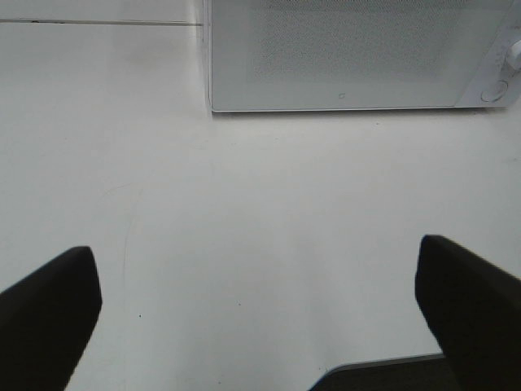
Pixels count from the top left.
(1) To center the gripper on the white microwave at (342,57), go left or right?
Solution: Right.
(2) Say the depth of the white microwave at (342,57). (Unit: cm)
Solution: Roughly 49.0 cm.
